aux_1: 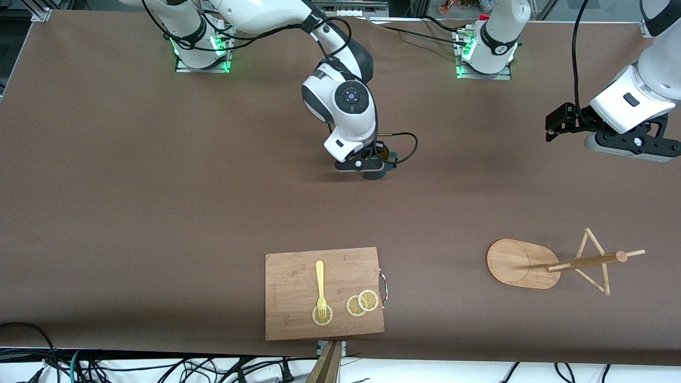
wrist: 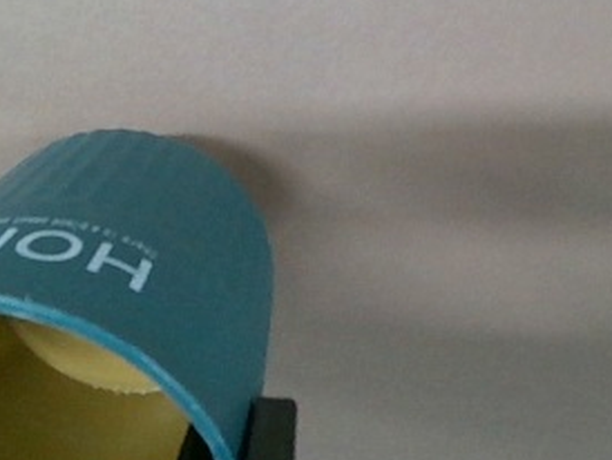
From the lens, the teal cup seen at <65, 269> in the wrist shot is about 13.8 cm away.
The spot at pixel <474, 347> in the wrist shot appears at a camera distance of 25.6 cm.
